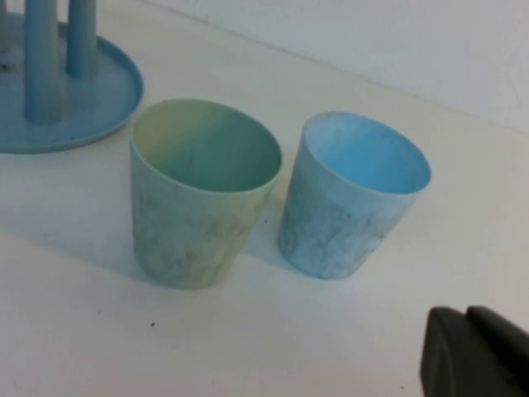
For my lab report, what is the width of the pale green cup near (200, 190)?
6.9 cm

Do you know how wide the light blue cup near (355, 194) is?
6.8 cm

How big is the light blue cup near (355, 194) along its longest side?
10.4 cm

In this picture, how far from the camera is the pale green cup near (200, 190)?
22.4 cm

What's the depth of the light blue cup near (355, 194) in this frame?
26.1 cm

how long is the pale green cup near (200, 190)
10.6 cm

